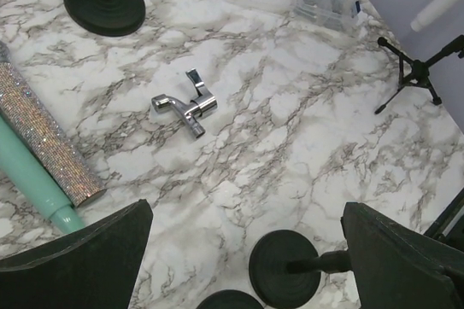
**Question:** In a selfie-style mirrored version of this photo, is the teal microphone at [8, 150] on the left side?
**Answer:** no

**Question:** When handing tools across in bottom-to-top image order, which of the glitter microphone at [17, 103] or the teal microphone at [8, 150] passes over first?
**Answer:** the teal microphone

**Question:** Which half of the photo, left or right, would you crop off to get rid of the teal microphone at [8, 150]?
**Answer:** left

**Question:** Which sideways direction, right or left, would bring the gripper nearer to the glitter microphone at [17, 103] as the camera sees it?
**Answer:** left

